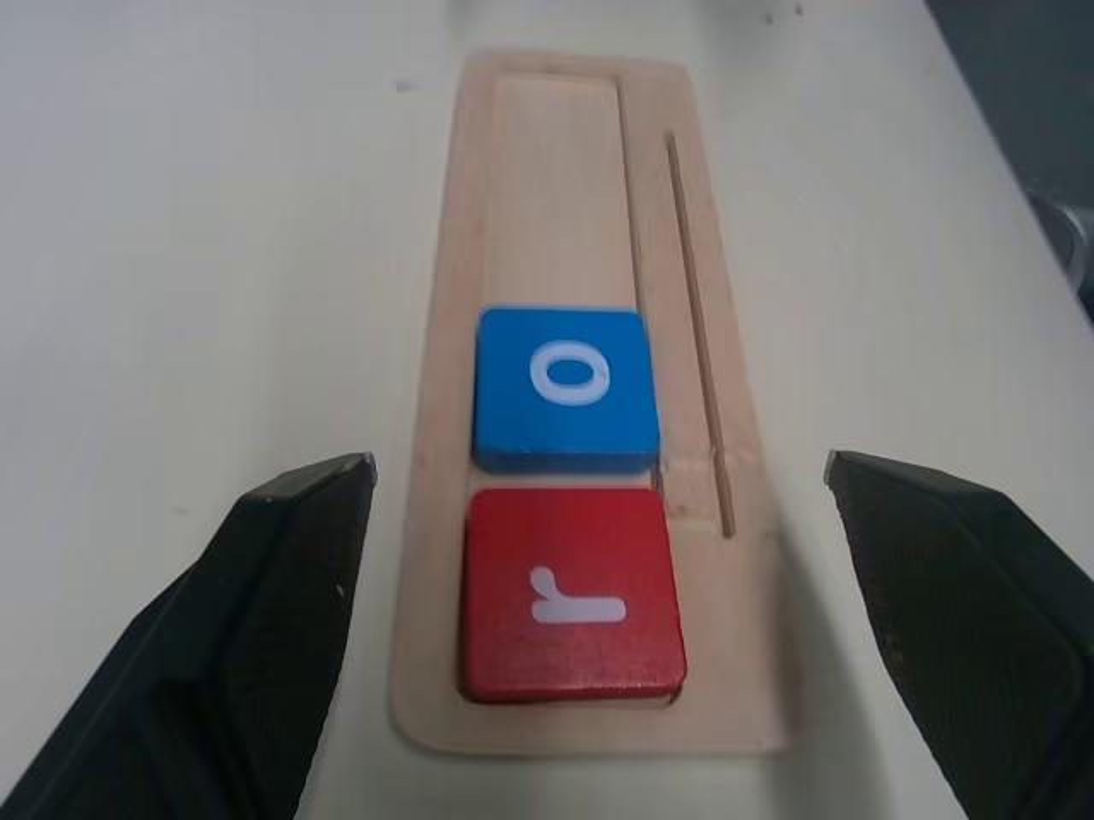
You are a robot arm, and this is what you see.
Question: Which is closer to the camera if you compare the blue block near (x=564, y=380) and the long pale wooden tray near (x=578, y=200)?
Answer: The blue block, it seems.

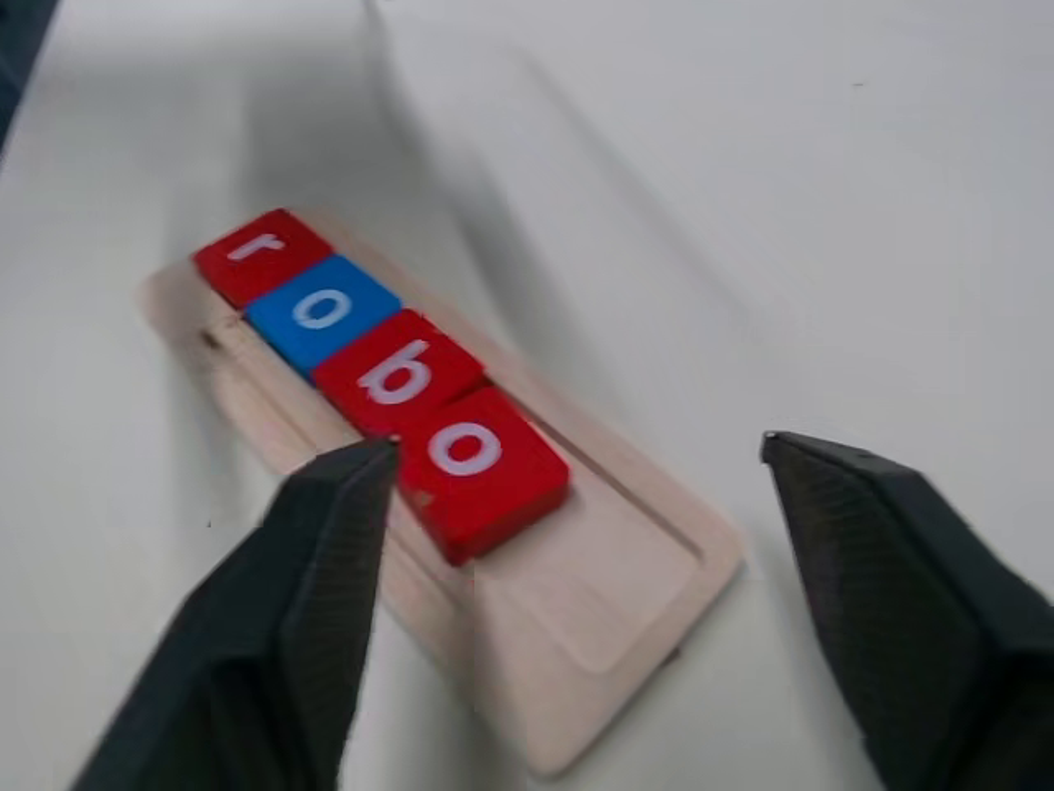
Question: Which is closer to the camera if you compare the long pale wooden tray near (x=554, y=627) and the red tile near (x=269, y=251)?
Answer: The long pale wooden tray, it seems.

